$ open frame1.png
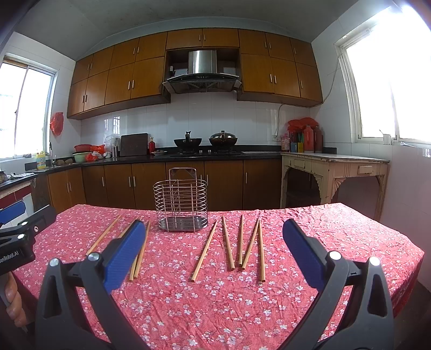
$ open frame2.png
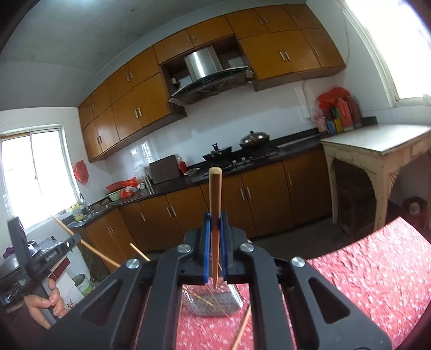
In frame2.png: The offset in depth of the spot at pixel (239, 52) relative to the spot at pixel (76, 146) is -0.24 m.
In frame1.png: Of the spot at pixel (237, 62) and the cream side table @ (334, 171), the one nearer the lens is the cream side table @ (334, 171).
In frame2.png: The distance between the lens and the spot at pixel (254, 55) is 1.26 m.
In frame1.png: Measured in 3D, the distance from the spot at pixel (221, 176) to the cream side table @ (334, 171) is 1.01 m.
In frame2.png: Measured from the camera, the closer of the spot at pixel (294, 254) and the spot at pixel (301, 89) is the spot at pixel (294, 254).
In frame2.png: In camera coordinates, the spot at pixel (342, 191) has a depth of 0.94 m.
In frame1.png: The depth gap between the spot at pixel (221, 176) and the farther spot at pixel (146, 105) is 0.36 m.
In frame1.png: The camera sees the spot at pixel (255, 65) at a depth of 1.56 m.
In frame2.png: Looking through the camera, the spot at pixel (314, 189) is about 1.27 m away.
